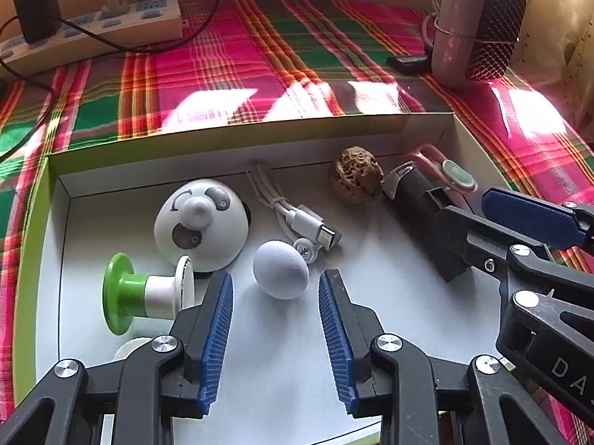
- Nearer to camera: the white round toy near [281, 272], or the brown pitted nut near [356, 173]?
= white round toy
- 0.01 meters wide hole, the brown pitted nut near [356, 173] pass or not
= no
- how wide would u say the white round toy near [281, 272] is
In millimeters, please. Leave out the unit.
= 26
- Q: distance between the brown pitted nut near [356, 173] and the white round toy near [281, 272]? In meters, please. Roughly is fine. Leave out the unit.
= 0.06
